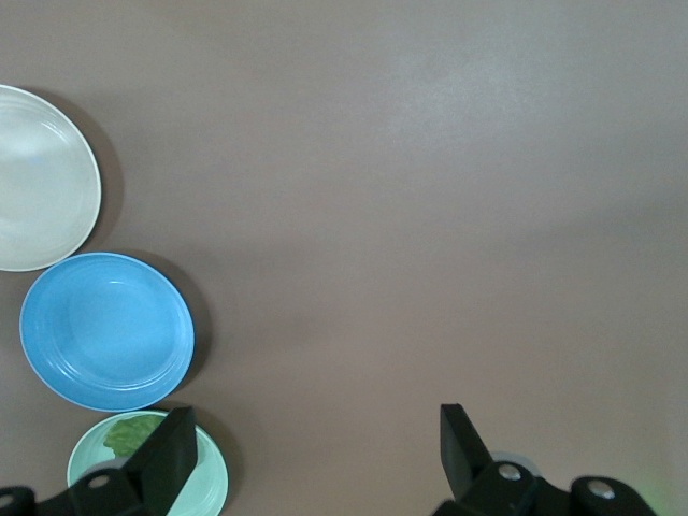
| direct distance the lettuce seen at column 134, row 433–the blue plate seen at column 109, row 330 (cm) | 13.9 |
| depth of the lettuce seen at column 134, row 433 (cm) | 52.7 |
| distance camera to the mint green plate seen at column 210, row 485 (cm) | 54.3 |
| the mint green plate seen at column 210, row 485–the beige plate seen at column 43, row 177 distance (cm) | 42.8 |
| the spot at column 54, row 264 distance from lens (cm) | 46.6 |
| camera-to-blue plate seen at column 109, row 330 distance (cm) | 50.4 |
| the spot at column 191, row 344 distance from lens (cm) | 49.2 |
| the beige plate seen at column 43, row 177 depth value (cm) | 46.2 |
